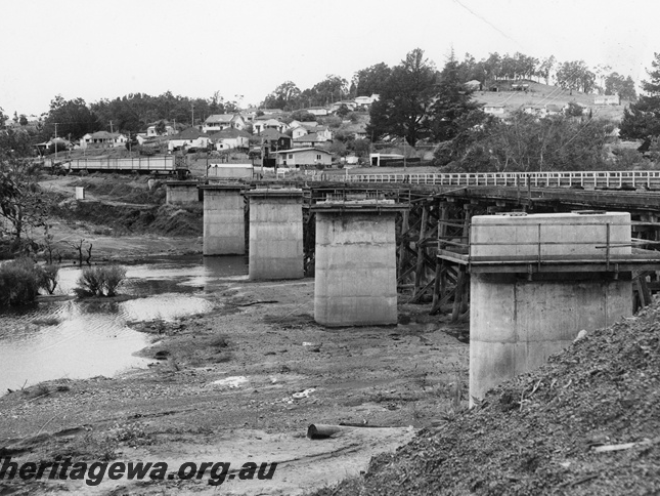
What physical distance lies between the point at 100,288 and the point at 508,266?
31.5 meters

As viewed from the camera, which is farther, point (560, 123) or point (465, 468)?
point (560, 123)

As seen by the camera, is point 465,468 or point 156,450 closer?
point 465,468

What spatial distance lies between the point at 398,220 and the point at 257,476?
33.5 m

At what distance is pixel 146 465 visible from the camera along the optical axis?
1366 cm

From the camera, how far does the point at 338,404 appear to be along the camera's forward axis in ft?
61.6

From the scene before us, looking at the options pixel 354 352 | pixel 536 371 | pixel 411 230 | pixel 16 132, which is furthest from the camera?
pixel 411 230

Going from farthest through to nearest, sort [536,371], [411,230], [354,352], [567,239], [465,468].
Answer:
1. [411,230]
2. [354,352]
3. [567,239]
4. [536,371]
5. [465,468]

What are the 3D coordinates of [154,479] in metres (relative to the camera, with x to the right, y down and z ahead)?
(-2.54, 3.33, 12.94)

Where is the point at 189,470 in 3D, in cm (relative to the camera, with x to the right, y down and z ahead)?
(-208, 330, 1328)

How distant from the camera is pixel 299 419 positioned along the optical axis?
17234mm

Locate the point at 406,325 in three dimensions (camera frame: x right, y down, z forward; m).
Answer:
(2.62, 2.63, 30.38)

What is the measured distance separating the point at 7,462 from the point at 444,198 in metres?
22.6

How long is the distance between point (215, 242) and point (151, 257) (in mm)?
4904

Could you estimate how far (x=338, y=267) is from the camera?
102ft

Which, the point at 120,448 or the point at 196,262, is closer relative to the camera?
the point at 120,448

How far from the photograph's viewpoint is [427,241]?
114 ft

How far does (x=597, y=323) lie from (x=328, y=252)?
666 inches

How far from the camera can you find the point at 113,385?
2191cm

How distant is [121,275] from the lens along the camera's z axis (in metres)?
44.0

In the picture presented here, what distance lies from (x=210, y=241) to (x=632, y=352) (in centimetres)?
5993

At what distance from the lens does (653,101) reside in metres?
70.8

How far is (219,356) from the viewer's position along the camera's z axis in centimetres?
2583
